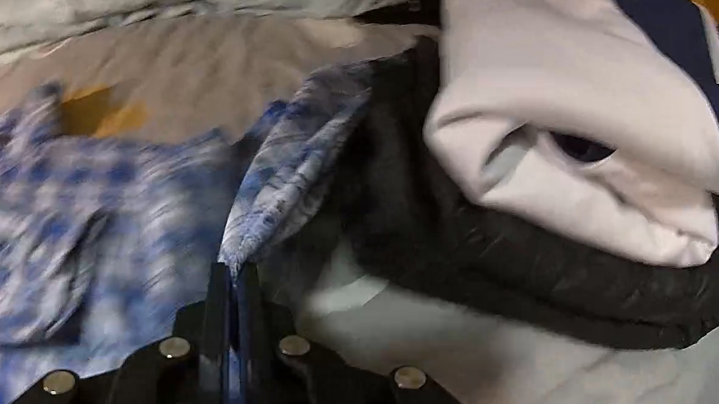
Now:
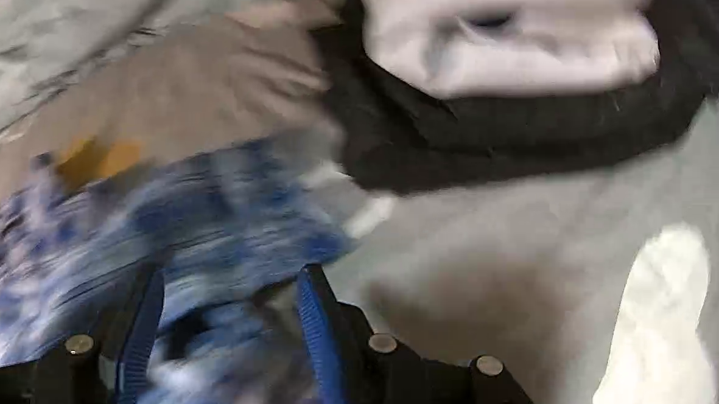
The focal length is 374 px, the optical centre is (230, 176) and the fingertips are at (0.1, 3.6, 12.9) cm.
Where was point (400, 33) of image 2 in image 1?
[472, 115]
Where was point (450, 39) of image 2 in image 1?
[522, 145]
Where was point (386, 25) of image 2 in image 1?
[461, 102]
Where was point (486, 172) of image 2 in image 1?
[493, 302]
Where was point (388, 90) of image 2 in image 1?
[427, 168]
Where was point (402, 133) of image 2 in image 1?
[424, 224]
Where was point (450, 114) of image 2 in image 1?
[484, 225]
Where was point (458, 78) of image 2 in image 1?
[511, 191]
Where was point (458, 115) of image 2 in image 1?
[491, 230]
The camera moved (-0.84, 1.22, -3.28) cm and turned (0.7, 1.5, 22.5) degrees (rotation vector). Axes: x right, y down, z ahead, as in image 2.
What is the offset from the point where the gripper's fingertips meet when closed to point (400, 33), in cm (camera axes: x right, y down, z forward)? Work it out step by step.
Same point in image 1: (472, 115)
Lens distortion: too large to triangulate
Estimated depth ≈ 15.1 cm
Right of the camera ≈ 7.9 cm
Down from the camera ≈ -6.7 cm
Offset = (right, down, depth) - fingertips = (7.9, -6.7, 15.1) - (0.1, 3.6, 12.9) = (7.8, -10.3, 2.2) cm
Is that point where the fingertips would close? no
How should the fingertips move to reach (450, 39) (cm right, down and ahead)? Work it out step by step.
Same point in image 1: (522, 145)
Lens distortion: too large to triangulate
Estimated depth ≈ 13.8 cm
Right of the camera ≈ 9.9 cm
Down from the camera ≈ -6.2 cm
Offset = (right, down, depth) - fingertips = (9.9, -6.2, 13.8) - (0.1, 3.6, 12.9) = (9.8, -9.8, 0.9) cm
Is that point where the fingertips would close? no
